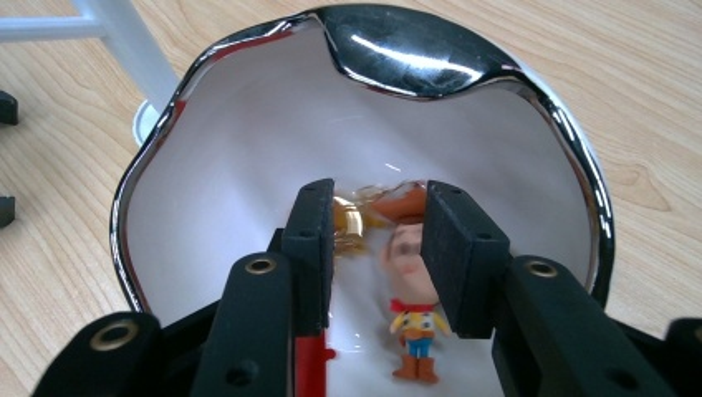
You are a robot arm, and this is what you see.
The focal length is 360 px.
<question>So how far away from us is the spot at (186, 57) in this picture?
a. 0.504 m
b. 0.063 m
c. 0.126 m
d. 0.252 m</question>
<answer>d</answer>
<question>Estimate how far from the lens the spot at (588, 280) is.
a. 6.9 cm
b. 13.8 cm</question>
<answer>a</answer>
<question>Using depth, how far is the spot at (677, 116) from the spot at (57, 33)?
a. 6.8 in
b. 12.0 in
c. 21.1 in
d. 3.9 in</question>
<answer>b</answer>
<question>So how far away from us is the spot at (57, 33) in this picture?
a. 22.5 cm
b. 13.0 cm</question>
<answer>b</answer>
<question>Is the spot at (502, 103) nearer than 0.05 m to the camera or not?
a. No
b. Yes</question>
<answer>a</answer>
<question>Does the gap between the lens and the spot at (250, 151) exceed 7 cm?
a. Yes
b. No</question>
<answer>a</answer>
